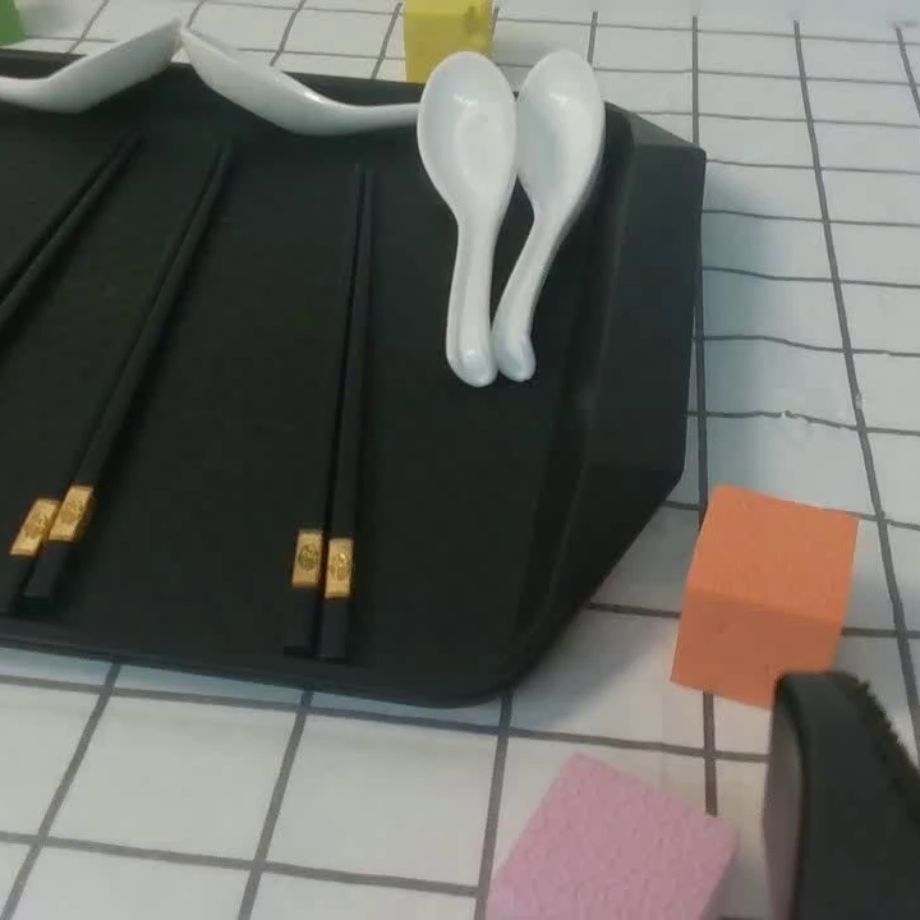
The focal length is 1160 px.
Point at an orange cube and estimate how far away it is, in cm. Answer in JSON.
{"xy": [764, 596], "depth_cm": 26.2}
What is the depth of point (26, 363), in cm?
39.5
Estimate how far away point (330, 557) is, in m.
0.32
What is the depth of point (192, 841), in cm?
26.4
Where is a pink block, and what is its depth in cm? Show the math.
Location: (611, 845)
Endpoints: (516, 838), (736, 838)
Size in pixels = 736 - 516 = 220 px
True size ≈ 4.3 cm
Distance from the camera = focal length × true size / size in pixels = 1160 × 4.3 / 220 = 22.7 cm
